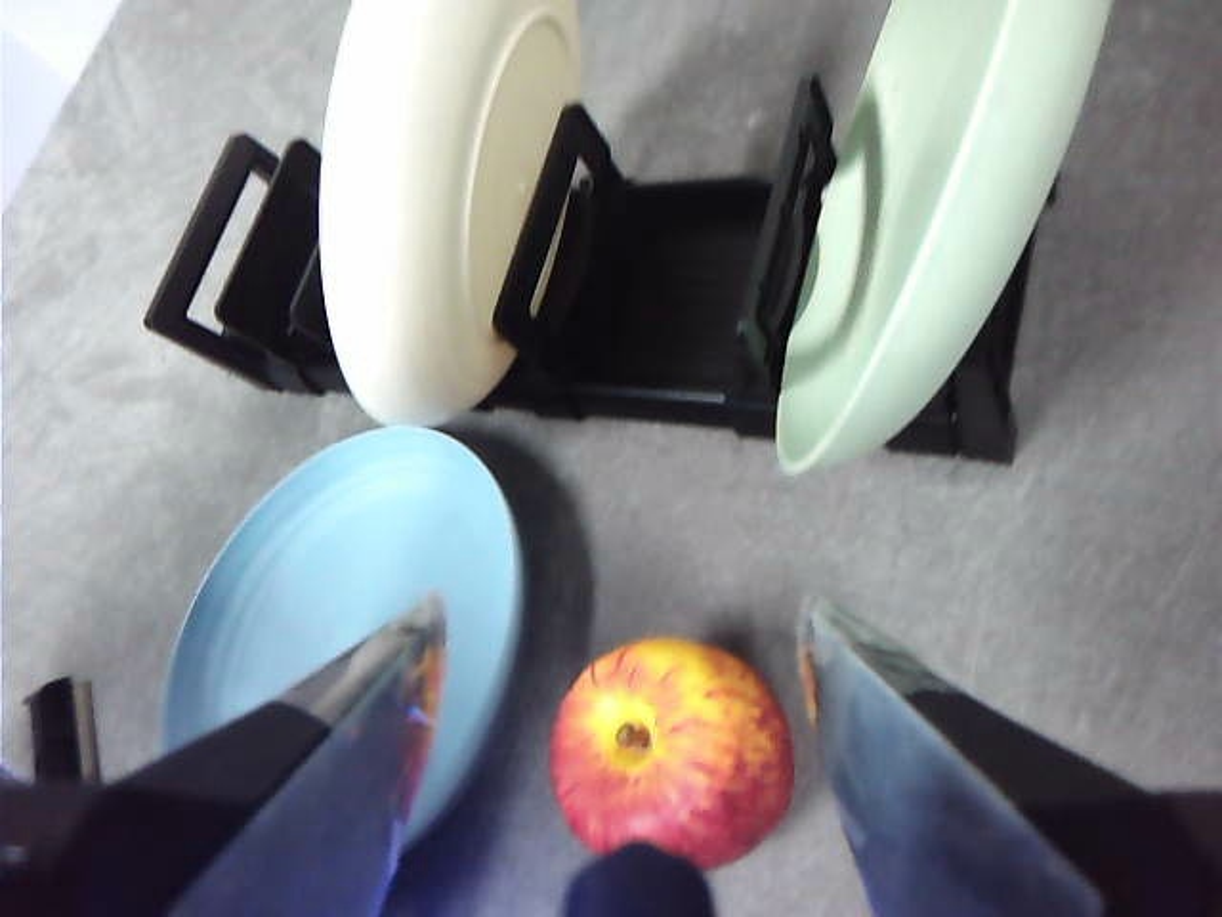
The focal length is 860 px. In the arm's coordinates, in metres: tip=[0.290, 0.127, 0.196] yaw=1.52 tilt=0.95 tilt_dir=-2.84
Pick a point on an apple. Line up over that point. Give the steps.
Apple: at (673, 746)
Spot straight below the gripper: (859, 783)
Gap right in the image ≈ -0.041 m
Gap up in the image ≈ 0.004 m
Image right, in the arm's axes = (cos(yaw), sin(yaw)) = (cos(1.52), sin(1.52)) = (0.051, 0.999)
Image up, in the arm's axes = (-sin(yaw), cos(yaw)) = (-0.999, 0.051)
Move = gap right × image right + gap up × image up = -0.041 × (0.051, 0.999) + 0.004 × (-0.999, 0.051) = (-0.006, -0.041) m
Target = tip + move = (0.290, 0.127) + (-0.006, -0.041) = (0.284, 0.086) m
Distance to move = √((-0.006)² + (-0.041)²) = 0.041 m
Lined up before the move (within 0.02 m)? 0.041 ≥ 0.02, so no
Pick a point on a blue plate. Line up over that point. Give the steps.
Blue plate: at (392, 516)
Spot straight below the gripper: (859, 783)
Gap right in the image ≈ -0.205 m
Gap up in the image ≈ 0.128 m
Image right, in the arm's axes = (cos(yaw), sin(yaw)) = (cos(1.52), sin(1.52)) = (0.051, 0.999)
Image up, in the arm's axes = (-sin(yaw), cos(yaw)) = (-0.999, 0.051)
Move = gap right × image right + gap up × image up = -0.205 × (0.051, 0.999) + 0.128 × (-0.999, 0.051) = (-0.138, -0.198) m
Target = tip + move = (0.290, 0.127) + (-0.138, -0.198) = (0.152, -0.071) m
Distance to move = √((-0.138)² + (-0.198)²) = 0.241 m
Lined up before the move (within 0.02 m)? 0.241 ≥ 0.02, so no
